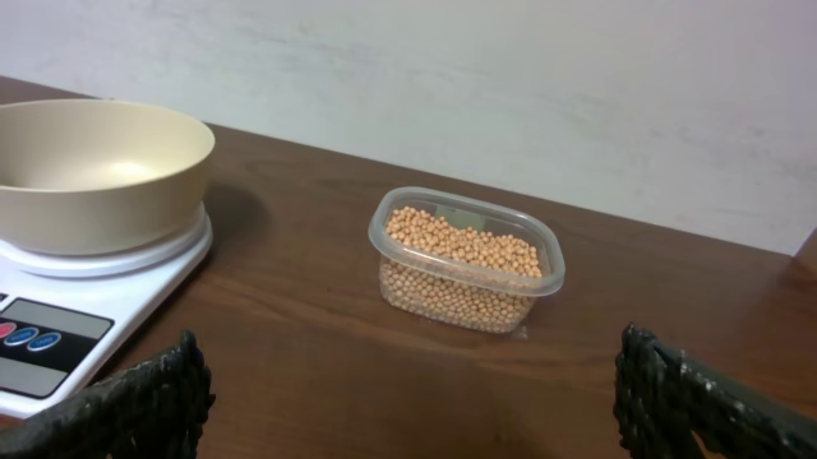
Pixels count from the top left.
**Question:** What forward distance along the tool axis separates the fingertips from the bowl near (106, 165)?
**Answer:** Still 11.0 inches.

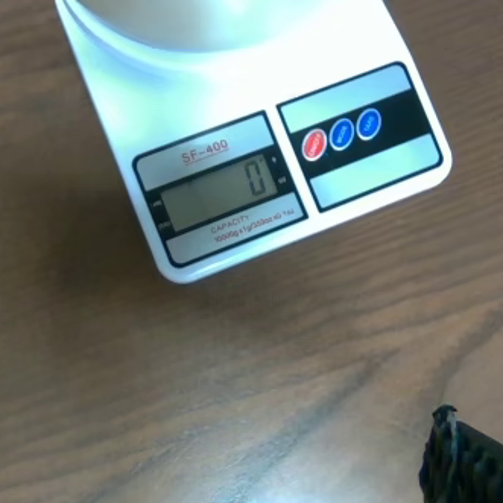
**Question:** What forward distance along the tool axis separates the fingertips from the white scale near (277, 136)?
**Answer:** Still 6.5 inches.

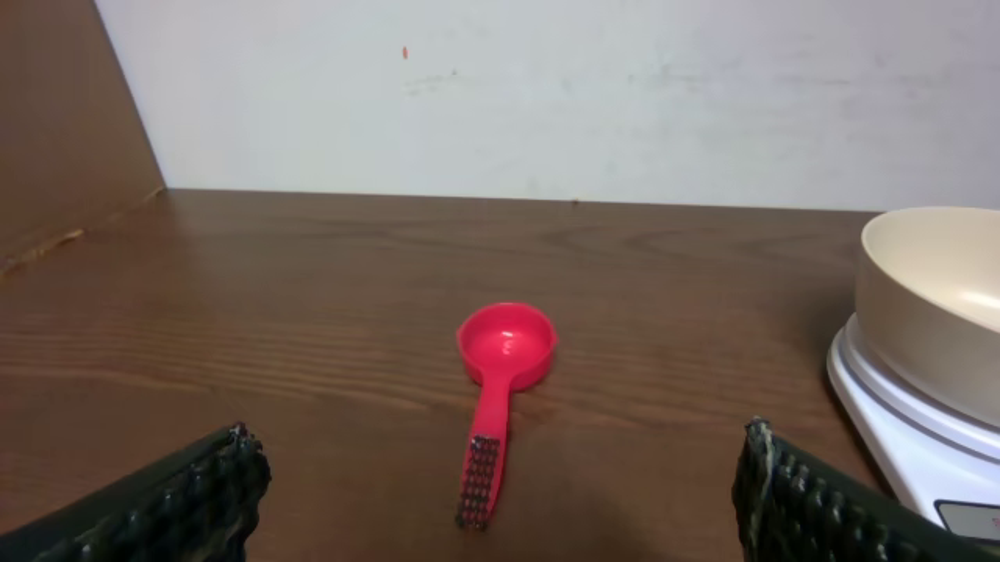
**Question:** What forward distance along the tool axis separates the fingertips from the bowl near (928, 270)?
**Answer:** Still 9.2 inches.

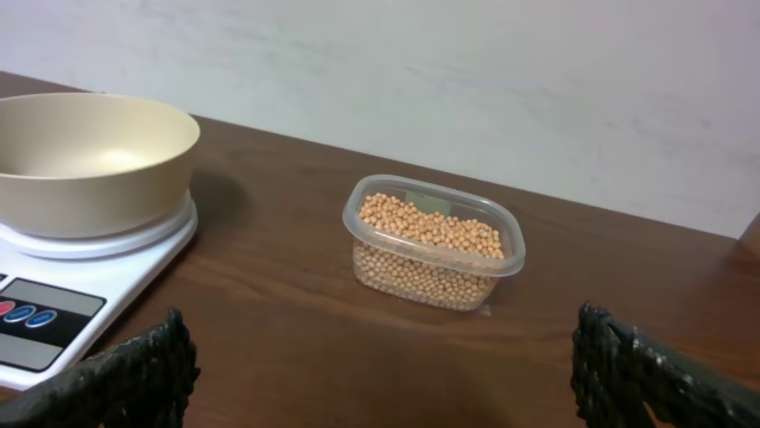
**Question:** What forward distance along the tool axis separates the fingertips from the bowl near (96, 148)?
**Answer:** Still 11.0 inches.

